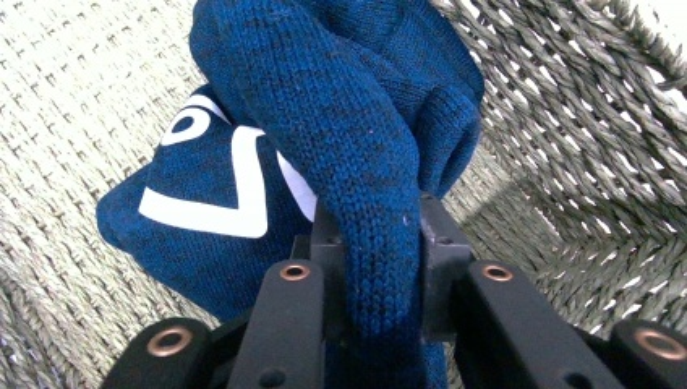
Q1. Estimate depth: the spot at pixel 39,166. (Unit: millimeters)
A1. 196 millimetres

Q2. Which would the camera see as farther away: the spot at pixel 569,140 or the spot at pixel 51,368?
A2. the spot at pixel 51,368

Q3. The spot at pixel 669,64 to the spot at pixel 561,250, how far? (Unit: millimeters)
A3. 116 millimetres

